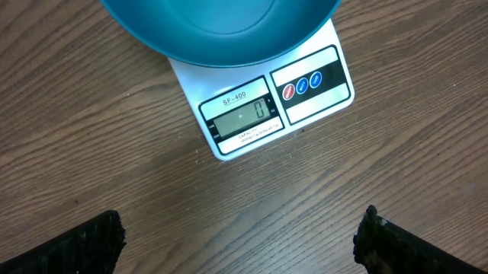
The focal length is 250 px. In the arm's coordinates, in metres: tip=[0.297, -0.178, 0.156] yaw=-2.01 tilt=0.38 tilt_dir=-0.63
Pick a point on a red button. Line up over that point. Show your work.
Red button: pixel (288, 90)
Where the gripper would land: (232, 160)
Error right in the picture ≈ 0.053 m
Error up in the picture ≈ 0.068 m
Picture right, in the arm's axes = (cos(yaw), sin(yaw)) = (cos(-2.01), sin(-2.01)) = (-0.425, -0.905)
Picture up, in the arm's axes = (-sin(yaw), cos(yaw)) = (0.905, -0.425)
Move = error right × picture right + error up × picture up = 0.053 × (-0.425, -0.905) + 0.068 × (0.905, -0.425) = (0.039, -0.077) m
New position = tip + move = (0.297, -0.178) + (0.039, -0.077) = (0.336, -0.255) m
Length of the move = √(0.039² + (-0.077)²) = 0.086 m
Lined up before moving (within 0.02 m)? 0.086 ≥ 0.02, so no
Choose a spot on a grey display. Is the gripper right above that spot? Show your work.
Grey display: pixel (253, 113)
Where the gripper would land: (232, 160)
Error right in the picture ≈ 0.020 m
Error up in the picture ≈ 0.047 m
Picture right, in the arm's axes = (cos(yaw), sin(yaw)) = (cos(-2.01), sin(-2.01)) = (-0.425, -0.905)
Picture up, in the arm's axes = (-sin(yaw), cos(yaw)) = (0.905, -0.425)
Move = error right × picture right + error up × picture up = 0.020 × (-0.425, -0.905) + 0.047 × (0.905, -0.425) = (0.034, -0.038) m
New position = tip + move = (0.297, -0.178) + (0.034, -0.038) = (0.331, -0.216) m
Length of the move = √(0.034² + (-0.038)²) = 0.051 m
Lined up (within 0.02 m)? 0.051 ≥ 0.02, so no
